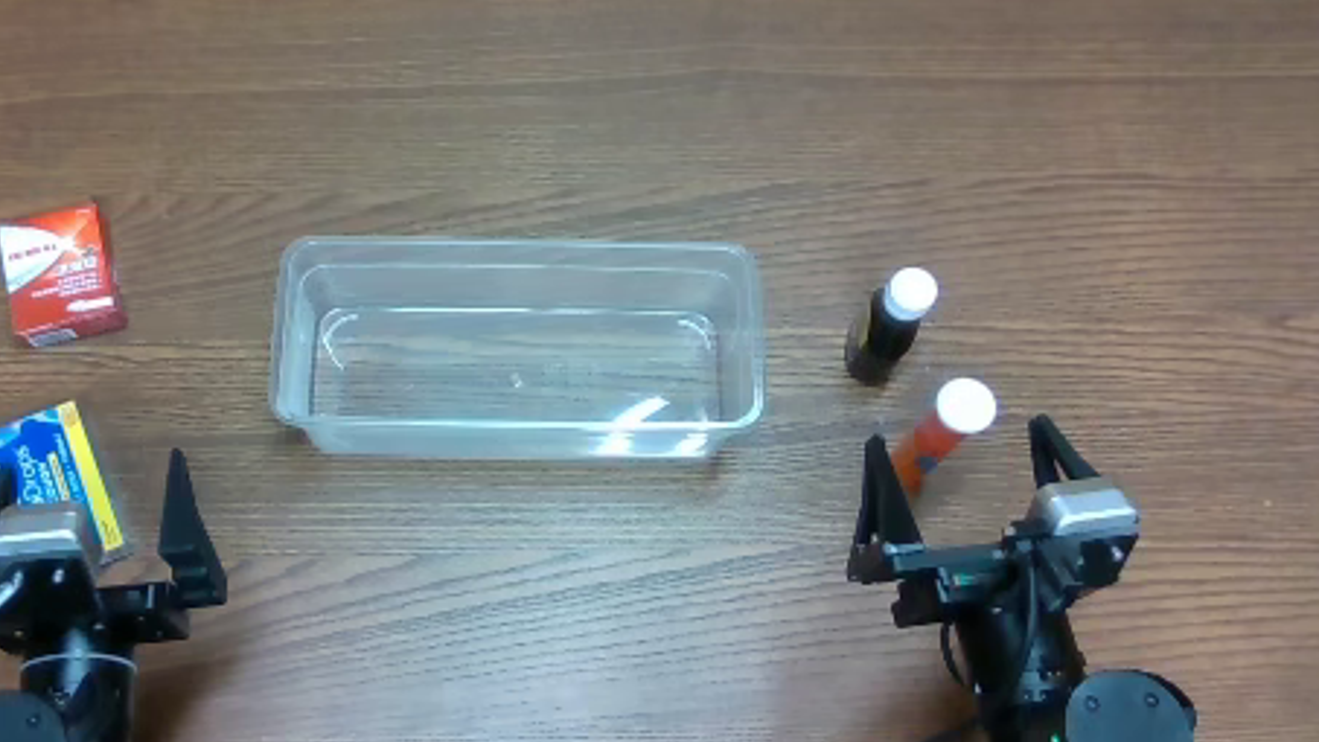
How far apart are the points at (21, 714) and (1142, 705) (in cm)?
50.2
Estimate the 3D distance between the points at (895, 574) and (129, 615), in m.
0.41
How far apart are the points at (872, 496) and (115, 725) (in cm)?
42.5
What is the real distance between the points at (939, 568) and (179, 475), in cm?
41.0
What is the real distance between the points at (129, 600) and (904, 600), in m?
0.41
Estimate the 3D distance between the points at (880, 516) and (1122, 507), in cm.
12.8
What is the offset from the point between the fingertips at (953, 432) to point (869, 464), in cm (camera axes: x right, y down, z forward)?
-5.0, 1.8, -0.9
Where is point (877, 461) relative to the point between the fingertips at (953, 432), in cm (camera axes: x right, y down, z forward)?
-4.9, 1.5, -2.2
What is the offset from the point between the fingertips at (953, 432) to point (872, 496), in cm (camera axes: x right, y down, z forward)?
-4.9, 3.5, -0.8
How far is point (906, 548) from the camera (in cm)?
68.9
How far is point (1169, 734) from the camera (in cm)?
59.0
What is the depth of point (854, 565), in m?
0.74
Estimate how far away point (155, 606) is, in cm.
68.7
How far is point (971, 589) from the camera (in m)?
0.68
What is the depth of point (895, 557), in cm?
68.7
